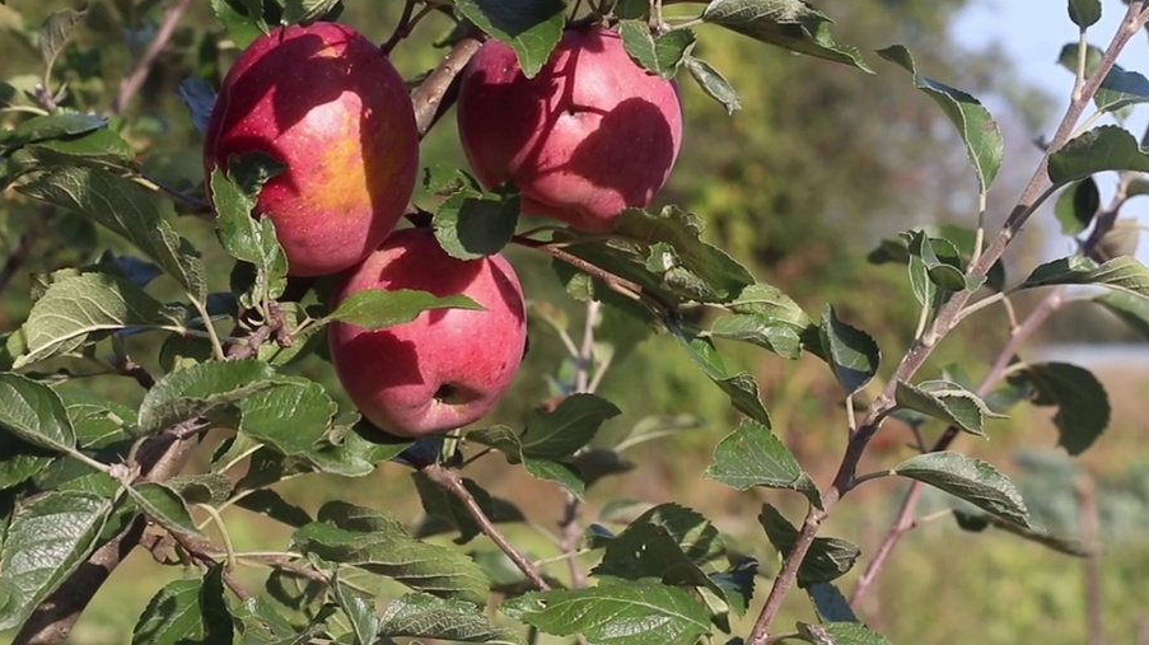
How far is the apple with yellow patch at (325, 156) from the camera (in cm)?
144.5
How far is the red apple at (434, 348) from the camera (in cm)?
147.3
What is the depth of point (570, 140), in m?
1.48
